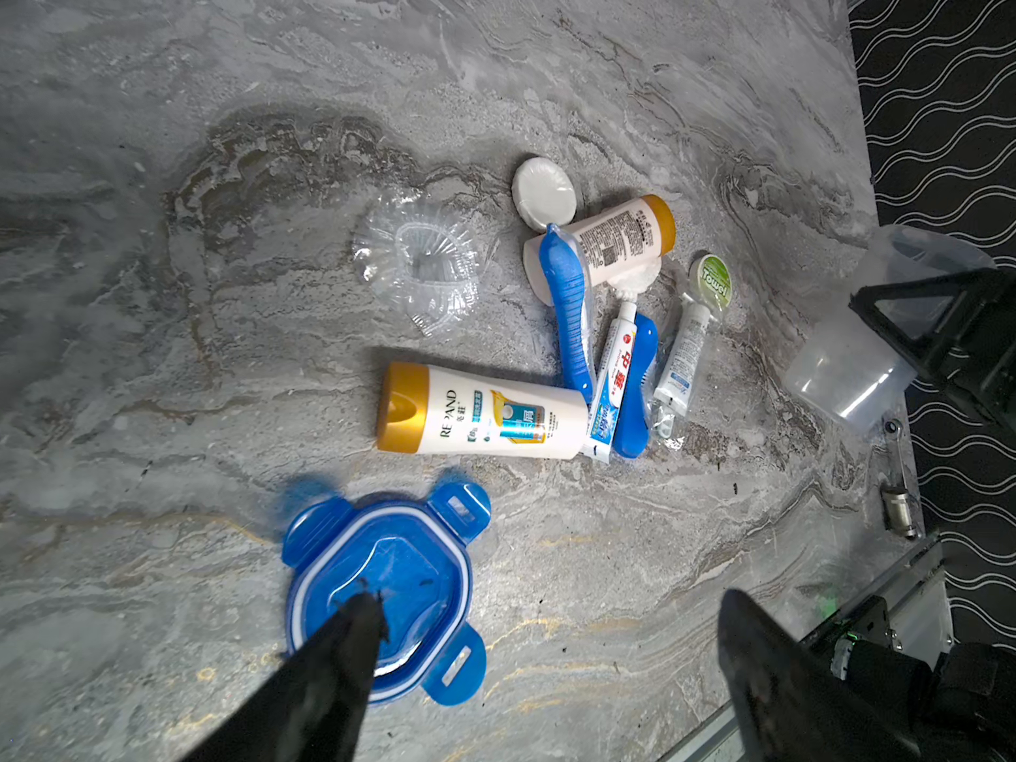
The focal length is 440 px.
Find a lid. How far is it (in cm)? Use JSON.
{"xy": [388, 548], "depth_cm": 21.9}
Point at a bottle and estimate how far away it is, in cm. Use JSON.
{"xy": [444, 412], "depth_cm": 22.1}
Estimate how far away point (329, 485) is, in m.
0.211
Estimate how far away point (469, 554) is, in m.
0.244
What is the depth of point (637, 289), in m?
0.322
